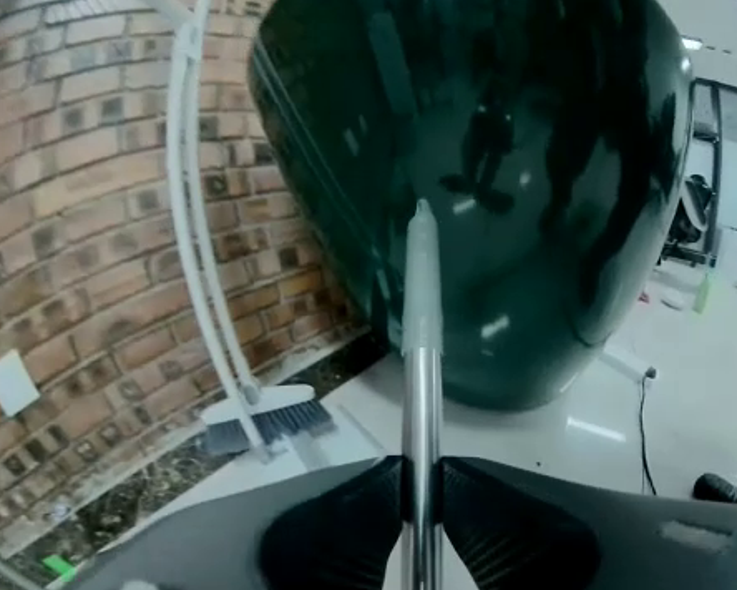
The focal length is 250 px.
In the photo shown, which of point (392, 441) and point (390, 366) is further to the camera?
point (390, 366)

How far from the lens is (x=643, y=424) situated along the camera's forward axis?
0.341m

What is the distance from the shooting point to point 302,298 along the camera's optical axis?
64.3 centimetres

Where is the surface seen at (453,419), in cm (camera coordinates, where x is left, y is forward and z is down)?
(-20.8, 54.9, 31.1)

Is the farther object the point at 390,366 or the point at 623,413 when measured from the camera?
the point at 390,366

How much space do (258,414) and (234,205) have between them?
1.362 ft

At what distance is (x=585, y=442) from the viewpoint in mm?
370

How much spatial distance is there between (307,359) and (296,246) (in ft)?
0.952

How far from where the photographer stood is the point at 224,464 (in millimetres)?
490

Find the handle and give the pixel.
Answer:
(422,333)

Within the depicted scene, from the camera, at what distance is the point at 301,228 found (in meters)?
0.610

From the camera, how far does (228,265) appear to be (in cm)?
50.8

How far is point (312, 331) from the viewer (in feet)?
2.234

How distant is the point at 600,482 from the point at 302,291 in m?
0.803

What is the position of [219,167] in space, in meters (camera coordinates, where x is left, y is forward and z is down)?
(0.297, 0.464, -0.257)

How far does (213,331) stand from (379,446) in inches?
16.13

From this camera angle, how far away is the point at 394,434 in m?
0.531

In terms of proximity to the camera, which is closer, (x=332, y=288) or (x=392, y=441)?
(x=392, y=441)
